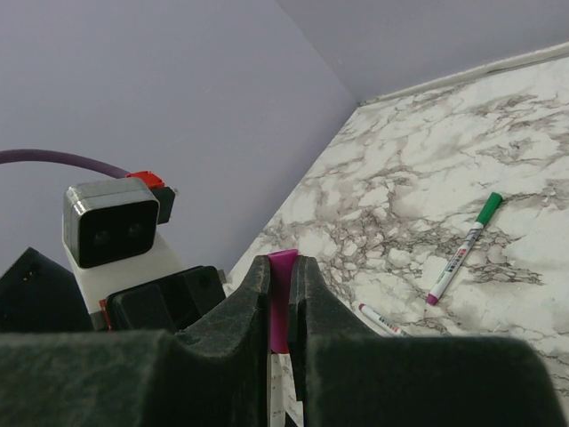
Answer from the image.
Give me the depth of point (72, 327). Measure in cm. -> Around 25.0 centimeters.
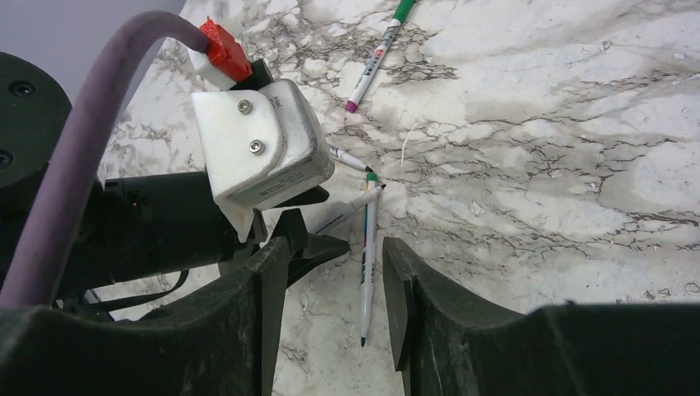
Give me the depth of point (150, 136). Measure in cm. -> Around 52.6 centimeters.
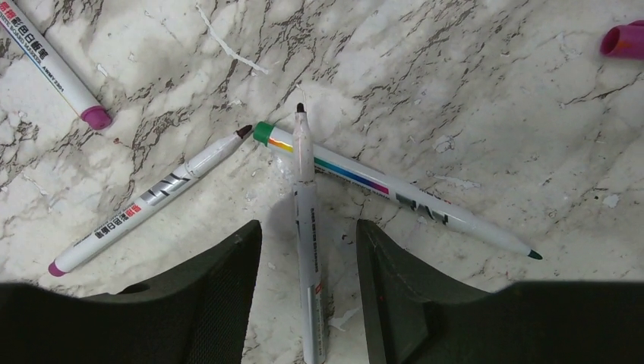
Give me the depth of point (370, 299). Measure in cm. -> Around 10.7 centimeters.
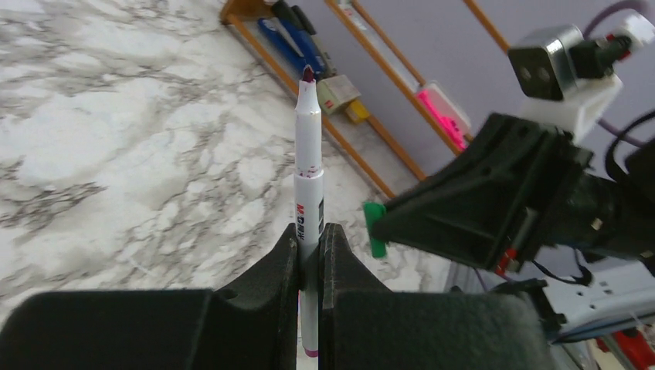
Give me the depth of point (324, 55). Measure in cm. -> Around 64.1 centimeters.
